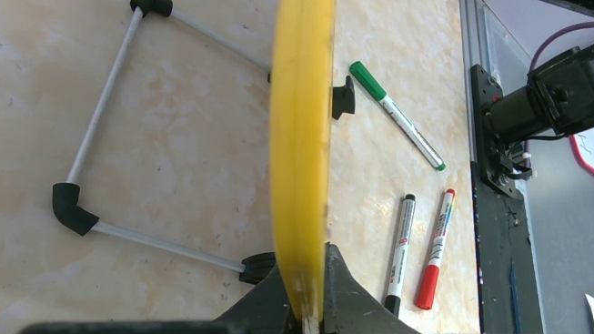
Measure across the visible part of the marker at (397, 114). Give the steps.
Physical size ≈ 14.1 cm
Opposite edges: (352, 63), (444, 168)
Size in pixels = √((444 - 352)² + (168 - 63)²) = 140 px
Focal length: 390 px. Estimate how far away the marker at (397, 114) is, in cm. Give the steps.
Depth = focal length × physical size / size in pixels = 390 × 14.1 / 140 = 39.3 cm
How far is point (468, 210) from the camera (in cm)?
42.6
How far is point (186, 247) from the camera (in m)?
0.21
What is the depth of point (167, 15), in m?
0.25
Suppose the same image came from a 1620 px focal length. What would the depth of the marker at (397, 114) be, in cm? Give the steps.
Depth = focal length × physical size / size in pixels = 1620 × 14.1 / 140 = 163.2 cm
